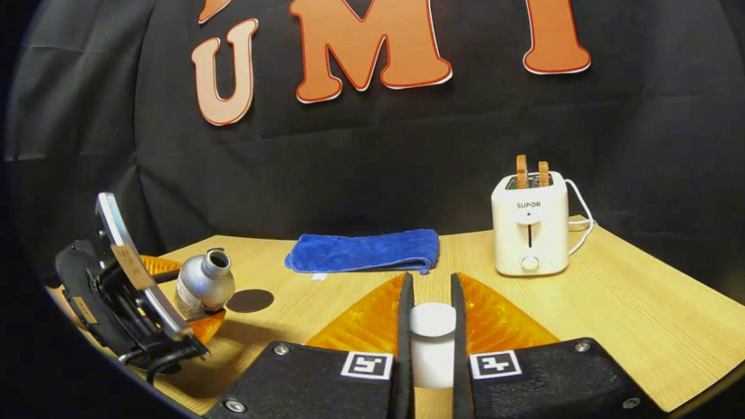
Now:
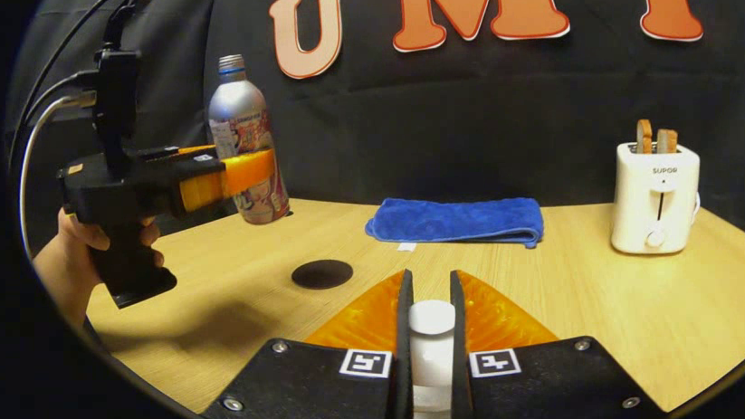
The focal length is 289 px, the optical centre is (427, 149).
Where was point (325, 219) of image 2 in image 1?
[250, 254]
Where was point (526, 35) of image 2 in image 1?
[412, 84]
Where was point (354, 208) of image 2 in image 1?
[274, 244]
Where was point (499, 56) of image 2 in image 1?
[390, 103]
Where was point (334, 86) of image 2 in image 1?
[249, 132]
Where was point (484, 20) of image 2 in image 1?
[375, 71]
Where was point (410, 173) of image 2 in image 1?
[319, 211]
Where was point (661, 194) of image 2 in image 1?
[527, 225]
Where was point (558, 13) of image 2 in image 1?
[442, 60]
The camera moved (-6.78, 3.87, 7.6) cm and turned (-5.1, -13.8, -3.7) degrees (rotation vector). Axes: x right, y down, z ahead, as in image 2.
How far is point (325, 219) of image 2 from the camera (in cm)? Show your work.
In image 1: (250, 254)
Lens distortion: too large to triangulate
Depth by eye ≈ 62.7 cm
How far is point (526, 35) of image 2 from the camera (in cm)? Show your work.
In image 1: (412, 84)
Lens distortion: too large to triangulate
Depth by eye ≈ 48.7 cm
